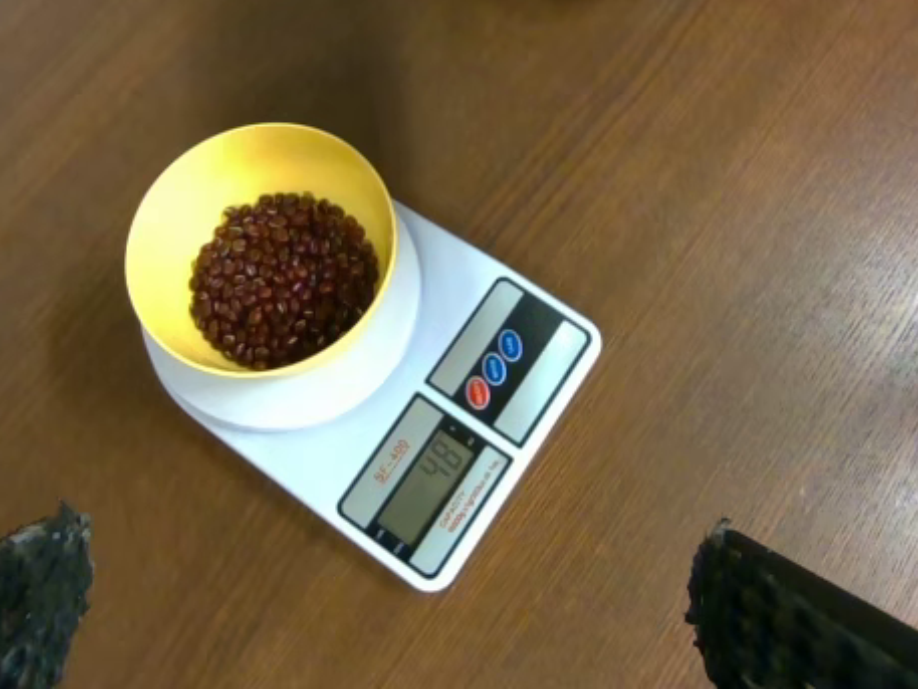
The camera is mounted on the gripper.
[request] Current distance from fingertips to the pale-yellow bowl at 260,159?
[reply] 25.7 centimeters
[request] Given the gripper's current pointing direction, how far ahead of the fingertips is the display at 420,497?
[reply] 16.9 centimeters
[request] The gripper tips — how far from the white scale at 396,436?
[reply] 21.7 centimeters
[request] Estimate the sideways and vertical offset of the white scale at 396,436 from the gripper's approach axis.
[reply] left 0.2 centimeters and down 11.1 centimeters
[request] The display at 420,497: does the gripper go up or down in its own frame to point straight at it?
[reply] down
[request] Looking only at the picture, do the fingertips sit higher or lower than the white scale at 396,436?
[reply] lower
